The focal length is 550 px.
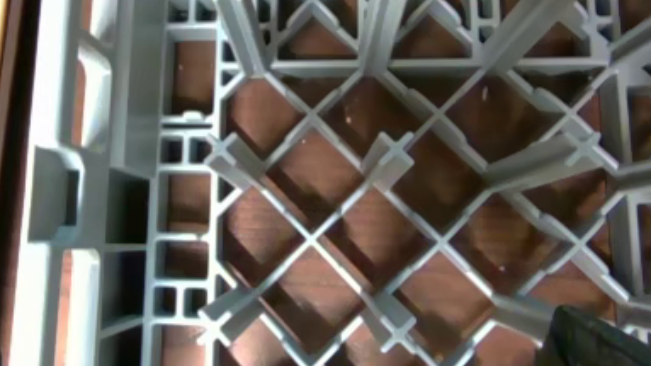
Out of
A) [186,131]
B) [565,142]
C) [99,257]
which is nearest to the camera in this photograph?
[565,142]

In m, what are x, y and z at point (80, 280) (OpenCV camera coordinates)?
(-0.088, 0.035, 0.190)

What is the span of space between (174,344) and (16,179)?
112mm

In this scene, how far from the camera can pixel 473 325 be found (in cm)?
25.2

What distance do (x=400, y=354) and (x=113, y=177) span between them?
145 mm

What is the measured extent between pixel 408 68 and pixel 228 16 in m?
0.096

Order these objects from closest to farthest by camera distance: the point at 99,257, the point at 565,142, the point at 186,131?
1. the point at 565,142
2. the point at 99,257
3. the point at 186,131

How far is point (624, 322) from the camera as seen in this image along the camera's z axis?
23.9 centimetres

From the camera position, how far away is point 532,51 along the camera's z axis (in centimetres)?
26.0

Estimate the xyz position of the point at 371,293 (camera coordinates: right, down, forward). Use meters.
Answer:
(0.020, 0.049, 0.254)

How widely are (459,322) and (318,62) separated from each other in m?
0.131

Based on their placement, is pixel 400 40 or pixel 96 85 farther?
pixel 400 40

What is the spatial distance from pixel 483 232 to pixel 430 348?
56mm

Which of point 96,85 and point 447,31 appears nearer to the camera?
point 96,85

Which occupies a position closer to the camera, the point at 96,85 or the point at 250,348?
the point at 96,85

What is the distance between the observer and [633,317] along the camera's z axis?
0.235 m

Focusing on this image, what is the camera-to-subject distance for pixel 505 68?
246 millimetres

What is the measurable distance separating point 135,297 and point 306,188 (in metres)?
0.091

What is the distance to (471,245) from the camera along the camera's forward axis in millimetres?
255

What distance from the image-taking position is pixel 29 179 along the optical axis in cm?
15.9

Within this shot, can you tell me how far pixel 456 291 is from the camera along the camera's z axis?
25.4 cm

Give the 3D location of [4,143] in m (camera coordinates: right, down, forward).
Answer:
(-0.160, -0.019, 0.257)

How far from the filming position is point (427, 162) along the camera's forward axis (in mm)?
258
